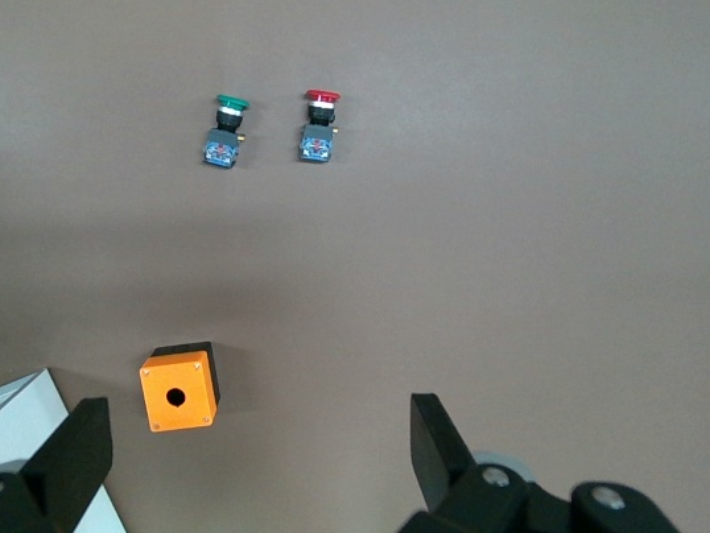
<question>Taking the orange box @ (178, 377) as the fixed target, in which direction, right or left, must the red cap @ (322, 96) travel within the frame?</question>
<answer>Left.</answer>
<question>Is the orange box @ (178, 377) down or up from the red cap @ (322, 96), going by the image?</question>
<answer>Down.</answer>
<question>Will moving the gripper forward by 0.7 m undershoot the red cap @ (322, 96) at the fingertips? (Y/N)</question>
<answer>N.</answer>
